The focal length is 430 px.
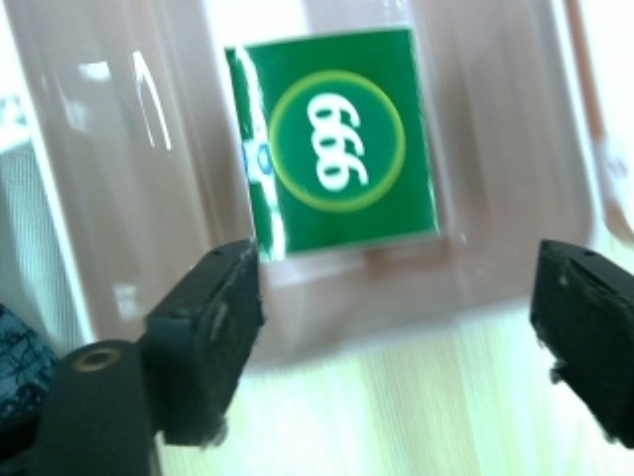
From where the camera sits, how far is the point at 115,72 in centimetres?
25.2

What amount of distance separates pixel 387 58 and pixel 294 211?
0.205 feet

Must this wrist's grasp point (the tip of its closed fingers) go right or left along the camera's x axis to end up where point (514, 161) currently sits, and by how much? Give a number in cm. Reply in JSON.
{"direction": "right", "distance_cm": 9.8}

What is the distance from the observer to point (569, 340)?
84 millimetres

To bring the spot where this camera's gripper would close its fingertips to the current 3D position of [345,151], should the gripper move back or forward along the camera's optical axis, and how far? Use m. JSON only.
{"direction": "forward", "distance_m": 0.040}

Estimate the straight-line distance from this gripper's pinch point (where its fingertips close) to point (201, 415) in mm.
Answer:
58

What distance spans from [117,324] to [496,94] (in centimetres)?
26.0

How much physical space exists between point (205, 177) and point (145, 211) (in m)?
0.039

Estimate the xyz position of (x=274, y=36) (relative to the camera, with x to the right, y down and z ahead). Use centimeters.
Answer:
(-2.4, -11.5, 24.8)

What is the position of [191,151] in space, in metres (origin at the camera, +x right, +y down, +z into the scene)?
(-0.071, -0.049, 0.254)

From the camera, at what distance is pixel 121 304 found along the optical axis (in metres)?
0.261

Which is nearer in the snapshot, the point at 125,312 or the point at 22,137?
the point at 22,137

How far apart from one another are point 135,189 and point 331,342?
144 millimetres

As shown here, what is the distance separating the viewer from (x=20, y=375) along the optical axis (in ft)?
1.022

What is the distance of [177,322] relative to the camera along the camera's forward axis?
7.1 cm

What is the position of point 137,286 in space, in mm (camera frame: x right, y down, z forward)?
(-103, 28, 259)

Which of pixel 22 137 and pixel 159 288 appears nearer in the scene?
pixel 22 137

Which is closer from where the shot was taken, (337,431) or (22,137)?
(22,137)

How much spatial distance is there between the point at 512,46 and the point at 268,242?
19.5 cm

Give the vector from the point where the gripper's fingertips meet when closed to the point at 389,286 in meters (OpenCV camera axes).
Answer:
(0.024, 0.023, 0.145)

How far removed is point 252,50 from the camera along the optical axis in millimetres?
148

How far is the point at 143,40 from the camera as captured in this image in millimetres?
250

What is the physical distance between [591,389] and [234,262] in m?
0.075

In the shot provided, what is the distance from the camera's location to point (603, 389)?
7.4cm

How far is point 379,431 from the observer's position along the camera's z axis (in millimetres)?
263
